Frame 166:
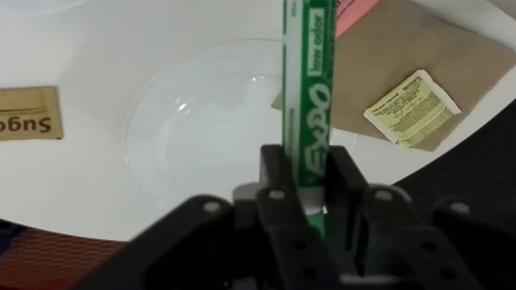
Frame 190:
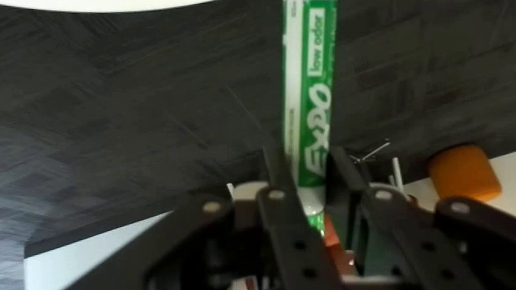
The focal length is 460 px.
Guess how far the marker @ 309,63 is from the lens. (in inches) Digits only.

5.7

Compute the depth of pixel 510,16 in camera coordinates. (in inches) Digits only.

81.9

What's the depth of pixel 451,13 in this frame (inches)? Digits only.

76.4

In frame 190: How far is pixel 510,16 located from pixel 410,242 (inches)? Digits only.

91.5

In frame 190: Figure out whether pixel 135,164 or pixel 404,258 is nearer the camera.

pixel 404,258

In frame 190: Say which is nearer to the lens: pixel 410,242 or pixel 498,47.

pixel 410,242

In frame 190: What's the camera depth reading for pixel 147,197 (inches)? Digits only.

124.2

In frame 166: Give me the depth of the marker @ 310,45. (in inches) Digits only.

5.6

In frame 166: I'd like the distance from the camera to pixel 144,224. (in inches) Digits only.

16.1

